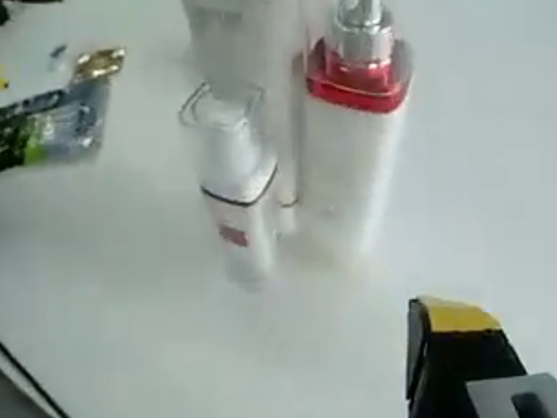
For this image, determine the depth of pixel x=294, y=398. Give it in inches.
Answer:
It's roughly 7.3 in from the lens.
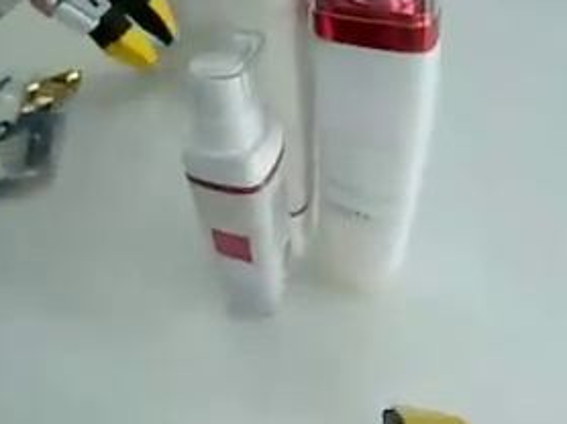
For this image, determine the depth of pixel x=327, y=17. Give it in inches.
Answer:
It's roughly 4.5 in from the lens.
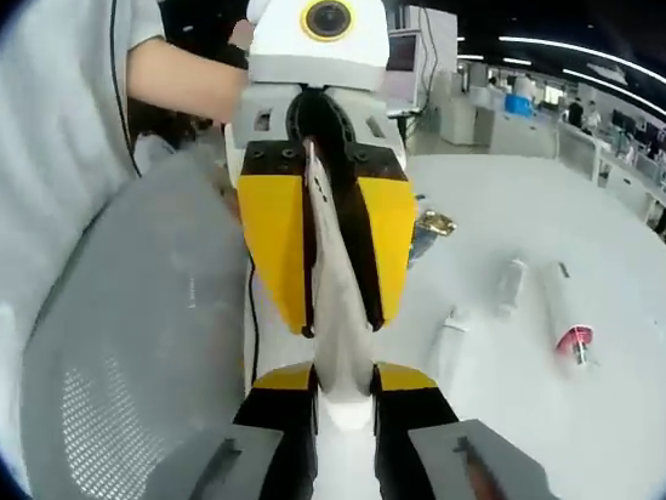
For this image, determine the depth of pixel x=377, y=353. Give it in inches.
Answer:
It's roughly 8.9 in from the lens.
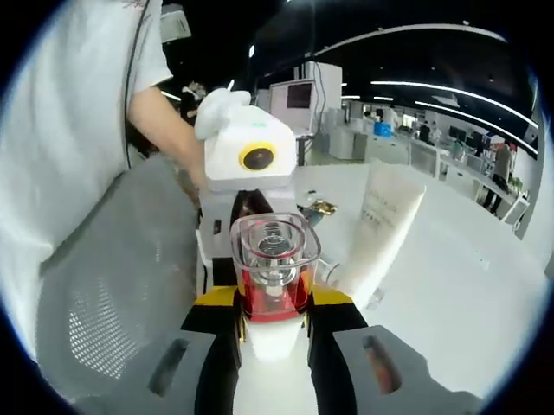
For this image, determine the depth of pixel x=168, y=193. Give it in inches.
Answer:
It's roughly 13.3 in from the lens.
